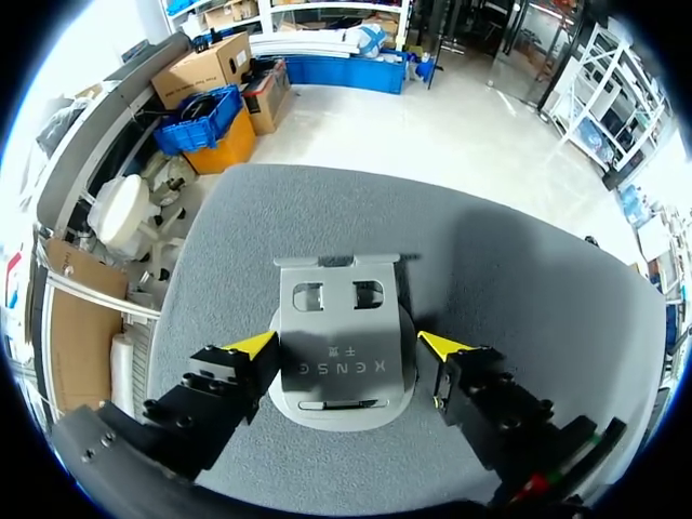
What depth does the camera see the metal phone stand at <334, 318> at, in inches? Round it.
Roughly 4 inches.
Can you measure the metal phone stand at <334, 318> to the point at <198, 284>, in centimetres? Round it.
roughly 9 centimetres
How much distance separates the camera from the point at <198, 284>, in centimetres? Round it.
The point at <198, 284> sits about 12 centimetres away.
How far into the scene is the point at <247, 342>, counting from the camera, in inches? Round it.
3 inches or so.
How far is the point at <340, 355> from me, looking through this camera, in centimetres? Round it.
The point at <340, 355> sits about 10 centimetres away.
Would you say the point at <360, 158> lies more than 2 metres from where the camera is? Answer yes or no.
No.
